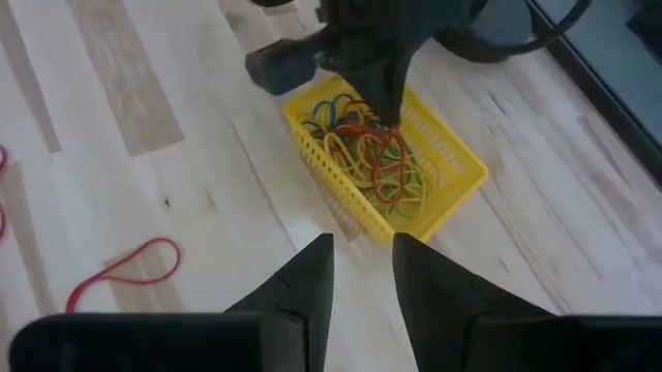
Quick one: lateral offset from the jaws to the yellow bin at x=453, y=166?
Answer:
10.0 cm right
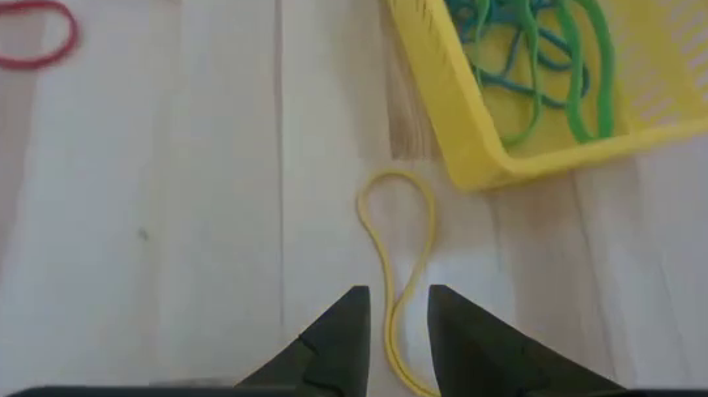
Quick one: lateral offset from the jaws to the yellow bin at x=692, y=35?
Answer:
11.4 cm right
